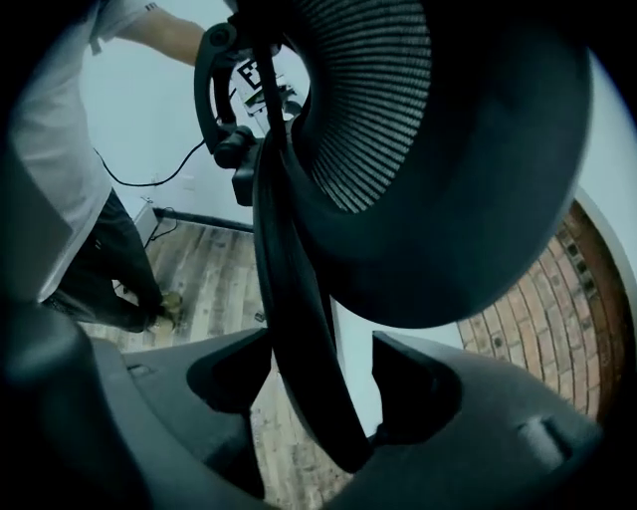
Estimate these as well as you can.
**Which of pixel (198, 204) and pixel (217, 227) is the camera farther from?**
pixel (217, 227)

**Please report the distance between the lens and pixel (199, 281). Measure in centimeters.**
87.5

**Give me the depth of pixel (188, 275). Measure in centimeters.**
85.6

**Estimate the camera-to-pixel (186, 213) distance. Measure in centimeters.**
97.2

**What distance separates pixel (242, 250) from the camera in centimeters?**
114.6

